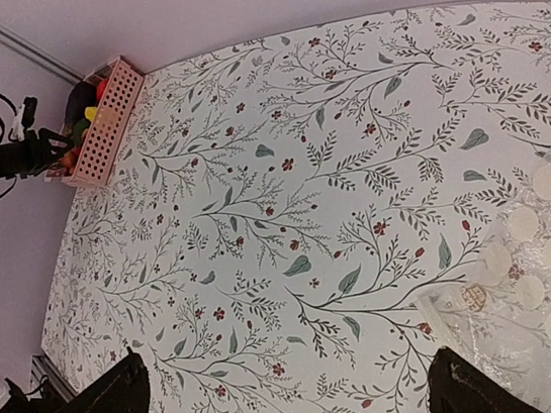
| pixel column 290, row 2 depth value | 452 mm |
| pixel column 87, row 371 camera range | 531 mm |
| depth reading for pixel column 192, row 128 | 546 mm |
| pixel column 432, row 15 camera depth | 358 mm |
